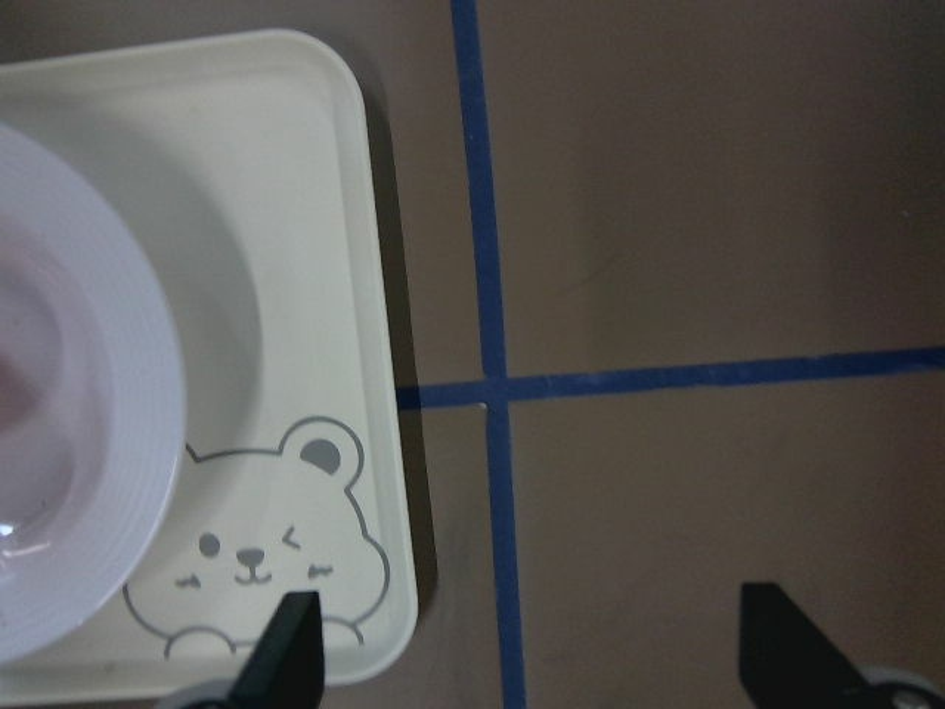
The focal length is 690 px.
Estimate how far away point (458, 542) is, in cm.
30.4
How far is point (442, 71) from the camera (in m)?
0.28
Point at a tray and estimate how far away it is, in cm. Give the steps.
Location: (225, 144)
Edge pixels: (166, 45), (210, 677)
Size in the image = sqrt((210 - 166)**2 + (677 - 45)**2) = 634 px
Actual size ~ 27.5 cm
Depth = focal length * actual size / size in the image = 690 * 27.5 / 634 = 29.9 cm
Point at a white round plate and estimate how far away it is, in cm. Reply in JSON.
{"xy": [90, 350], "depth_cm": 29.2}
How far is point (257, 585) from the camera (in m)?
0.31
